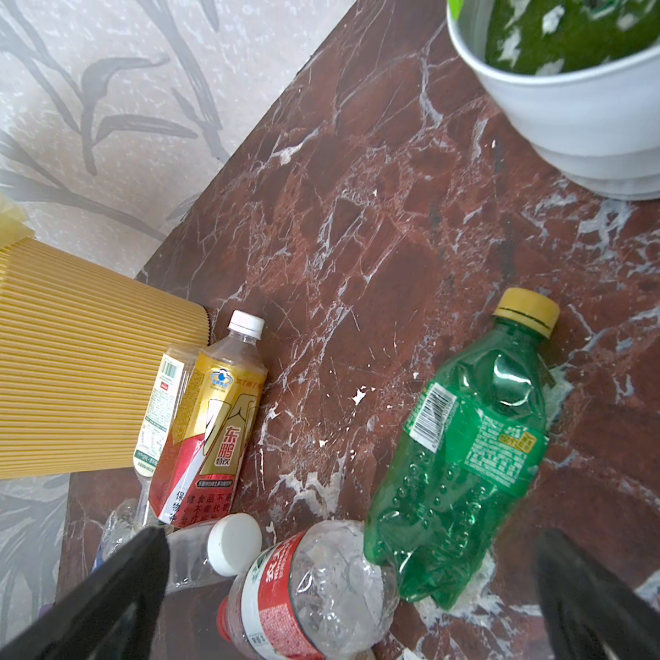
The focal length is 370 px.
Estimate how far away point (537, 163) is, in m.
0.23
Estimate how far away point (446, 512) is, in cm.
18.9
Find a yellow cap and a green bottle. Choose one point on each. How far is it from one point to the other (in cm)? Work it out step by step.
Yellow cap: pixel (525, 306), depth: about 19.3 cm
Green bottle: pixel (470, 452), depth: about 19.4 cm
Difference in the image plane: about 7.7 cm
Depth difference = 19.4 - 19.3 = 0.1 cm
Straight-line distance = sqrt(difference in the image plane^2 + depth difference^2) = sqrt(7.7^2 + 0.1^2) = 7.7 cm
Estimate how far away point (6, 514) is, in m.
0.68
